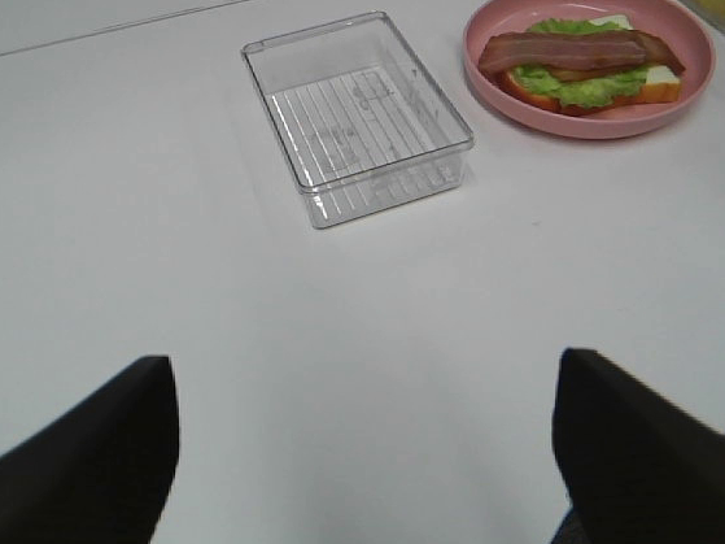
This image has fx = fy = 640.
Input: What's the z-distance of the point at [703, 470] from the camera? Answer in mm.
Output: 79 mm
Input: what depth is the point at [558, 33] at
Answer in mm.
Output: 540 mm
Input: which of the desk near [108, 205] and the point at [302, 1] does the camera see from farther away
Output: The point at [302, 1]
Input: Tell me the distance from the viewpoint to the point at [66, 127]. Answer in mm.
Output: 558 mm
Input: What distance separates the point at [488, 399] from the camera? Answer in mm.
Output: 386 mm
